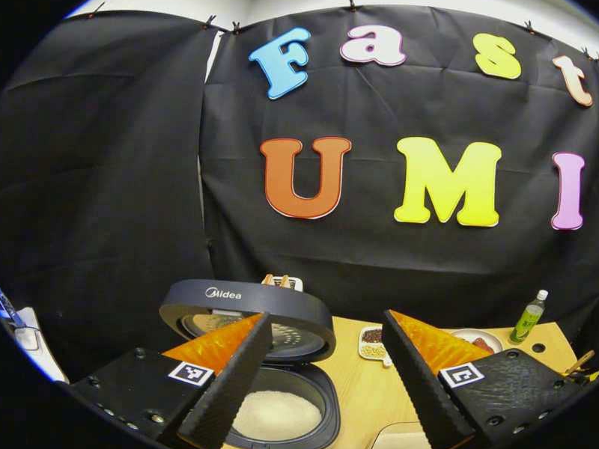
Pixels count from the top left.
Operator: Need depth of the spot at pixel (224, 76) from the camera.
Robot: About 77.7 centimetres
Operator: distance camera the spot at pixel (153, 182)
Robot: About 69.8 centimetres
Operator: Which is the far one, the spot at pixel (242, 125) or the spot at pixel (376, 105)?
Robot: The spot at pixel (242, 125)
Operator: What's the range from the camera to the spot at pixel (135, 226)?
Robot: About 66.3 centimetres
Operator: checking depth order, the spot at pixel (362, 376) or the spot at pixel (222, 154) nearer the camera?
Robot: The spot at pixel (362, 376)
